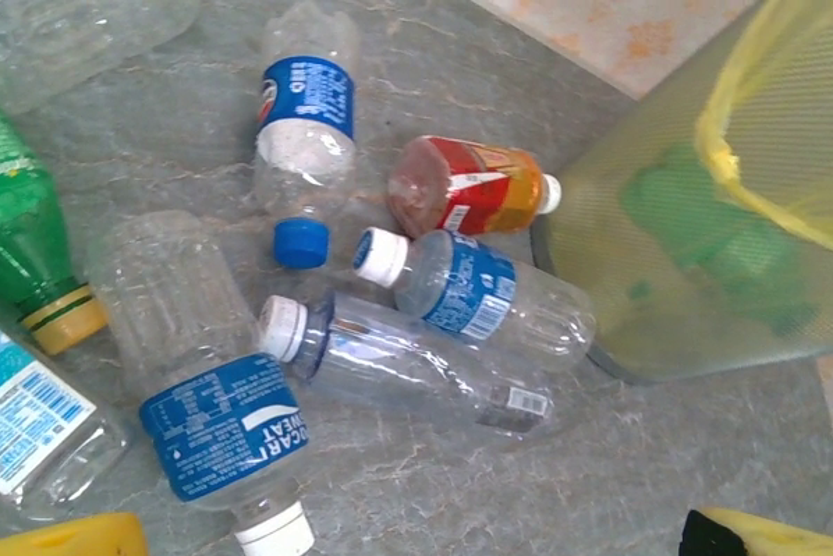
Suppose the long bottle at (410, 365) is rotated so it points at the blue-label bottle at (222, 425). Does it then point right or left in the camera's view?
left

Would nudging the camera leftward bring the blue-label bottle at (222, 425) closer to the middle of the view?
yes

